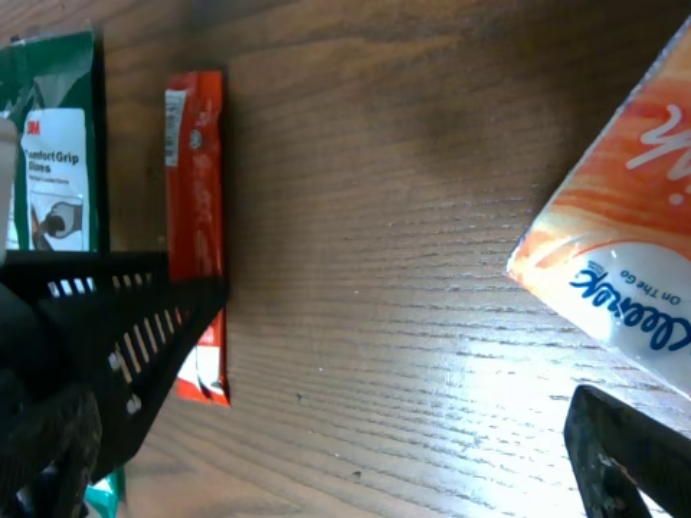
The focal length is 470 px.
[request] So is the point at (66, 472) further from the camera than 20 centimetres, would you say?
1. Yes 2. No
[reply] 2
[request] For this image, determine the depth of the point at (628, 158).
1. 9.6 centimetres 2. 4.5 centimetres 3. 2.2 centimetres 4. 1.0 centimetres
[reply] 1
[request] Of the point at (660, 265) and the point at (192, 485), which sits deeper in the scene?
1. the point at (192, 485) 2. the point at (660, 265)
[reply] 1
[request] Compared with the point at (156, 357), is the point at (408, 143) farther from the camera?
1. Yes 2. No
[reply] 2
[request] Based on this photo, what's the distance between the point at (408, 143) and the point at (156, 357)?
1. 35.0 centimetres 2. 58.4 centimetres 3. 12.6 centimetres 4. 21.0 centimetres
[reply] 3
